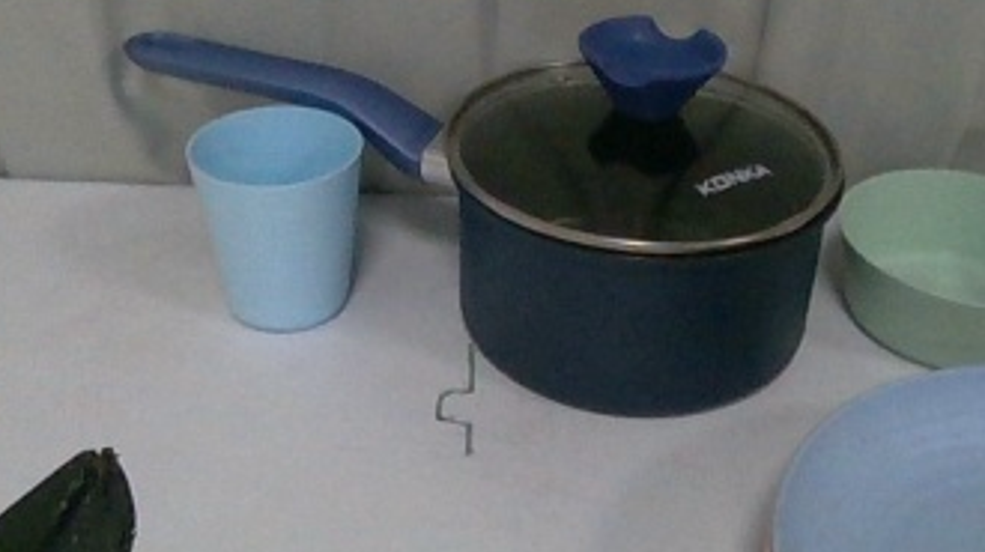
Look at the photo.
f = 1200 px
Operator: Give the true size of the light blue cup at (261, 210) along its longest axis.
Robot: 0.102 meters
